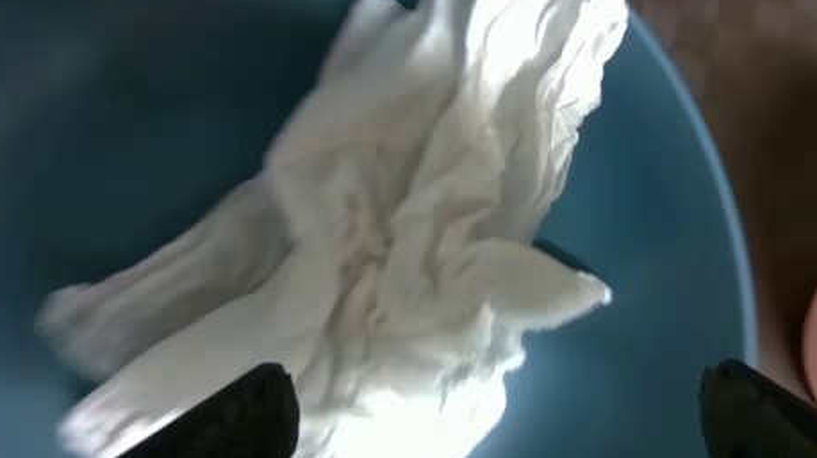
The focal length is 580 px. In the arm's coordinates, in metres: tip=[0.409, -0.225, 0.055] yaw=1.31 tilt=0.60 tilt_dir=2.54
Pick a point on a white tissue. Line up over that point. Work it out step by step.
White tissue: pixel (357, 273)
Going straight down, the gripper lands at: (458, 359)
Gap right in the picture: about -0.022 m
Gap up in the picture: about 0.019 m
Picture right, in the arm's axes = (cos(yaw), sin(yaw)) = (cos(1.31), sin(1.31)) = (0.258, 0.966)
Picture up, in the arm's axes = (-sin(yaw), cos(yaw)) = (-0.966, 0.258)
Move = gap right * picture right + gap up * picture up = -0.022 * (0.258, 0.966) + 0.019 * (-0.966, 0.258) = (-0.024, -0.016) m
New position = tip + move = (0.409, -0.225) + (-0.024, -0.016) = (0.385, -0.241) m
Distance to move = sqrt((-0.024)^2 + (-0.016)^2) = 0.029 m
Lined up before the move (within 0.02 m)? 0.029 >= 0.02, so no
